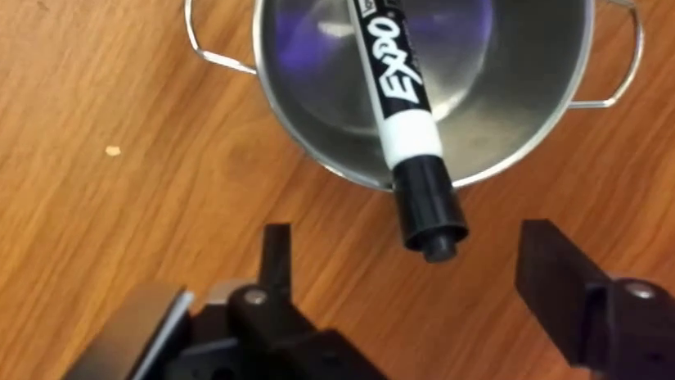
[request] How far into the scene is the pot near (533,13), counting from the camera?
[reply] 19.7cm.
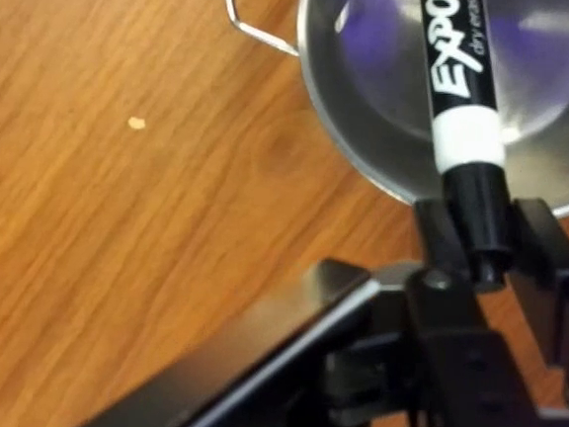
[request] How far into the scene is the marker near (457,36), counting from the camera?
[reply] 16.7cm.
